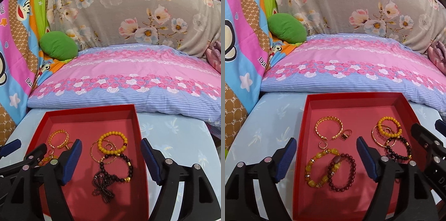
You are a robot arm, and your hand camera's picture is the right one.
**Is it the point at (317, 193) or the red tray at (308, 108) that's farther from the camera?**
the red tray at (308, 108)

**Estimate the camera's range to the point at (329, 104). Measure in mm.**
247 millimetres

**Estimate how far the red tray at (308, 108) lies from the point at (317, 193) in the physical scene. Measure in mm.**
173 millimetres

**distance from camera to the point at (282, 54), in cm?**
44.2 centimetres

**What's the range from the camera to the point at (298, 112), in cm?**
25.9 centimetres

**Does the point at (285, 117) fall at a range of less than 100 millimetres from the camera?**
no

